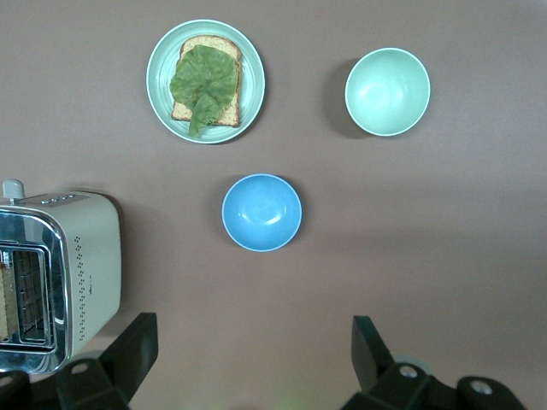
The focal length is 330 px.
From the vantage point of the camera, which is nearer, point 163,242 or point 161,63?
point 161,63

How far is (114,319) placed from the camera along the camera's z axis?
2.170 feet

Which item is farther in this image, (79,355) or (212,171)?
(79,355)

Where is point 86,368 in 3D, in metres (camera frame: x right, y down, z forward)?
(-0.062, 0.052, 0.107)

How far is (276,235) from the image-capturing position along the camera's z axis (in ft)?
1.95

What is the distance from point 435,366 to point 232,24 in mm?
755

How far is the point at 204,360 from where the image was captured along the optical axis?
674 mm

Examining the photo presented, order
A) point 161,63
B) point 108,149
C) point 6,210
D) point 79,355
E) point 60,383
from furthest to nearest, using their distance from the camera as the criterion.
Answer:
point 79,355 > point 108,149 > point 161,63 > point 6,210 > point 60,383

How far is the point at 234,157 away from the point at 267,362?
0.42 m

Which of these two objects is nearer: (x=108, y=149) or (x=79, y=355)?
(x=108, y=149)

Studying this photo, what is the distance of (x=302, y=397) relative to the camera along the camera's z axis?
0.69 meters

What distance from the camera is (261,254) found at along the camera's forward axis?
633 mm

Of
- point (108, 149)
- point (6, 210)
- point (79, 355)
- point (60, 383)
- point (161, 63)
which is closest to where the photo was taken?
point (60, 383)

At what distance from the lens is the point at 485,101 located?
1.881ft

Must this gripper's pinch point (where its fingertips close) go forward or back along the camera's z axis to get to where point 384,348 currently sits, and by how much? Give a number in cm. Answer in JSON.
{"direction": "back", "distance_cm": 4.4}

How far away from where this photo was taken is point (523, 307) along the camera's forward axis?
637mm

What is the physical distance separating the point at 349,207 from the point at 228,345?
36.6 cm

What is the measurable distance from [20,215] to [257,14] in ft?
1.55

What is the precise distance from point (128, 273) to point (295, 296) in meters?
0.33

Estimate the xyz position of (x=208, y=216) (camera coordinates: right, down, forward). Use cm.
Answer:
(-12.6, 1.5, 62.2)

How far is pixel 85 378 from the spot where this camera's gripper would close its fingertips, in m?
0.08

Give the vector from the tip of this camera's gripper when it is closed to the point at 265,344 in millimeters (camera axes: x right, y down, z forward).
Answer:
(-12, 212, 501)

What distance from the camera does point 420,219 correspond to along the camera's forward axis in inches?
24.11

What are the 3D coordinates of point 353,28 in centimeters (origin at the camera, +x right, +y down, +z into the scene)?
(13.0, -30.5, 55.6)

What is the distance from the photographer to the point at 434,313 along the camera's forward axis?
0.65 m

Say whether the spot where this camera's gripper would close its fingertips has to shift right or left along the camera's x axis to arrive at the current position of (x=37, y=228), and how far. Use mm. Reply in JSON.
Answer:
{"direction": "left", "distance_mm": 313}

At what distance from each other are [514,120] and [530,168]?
9.3 centimetres
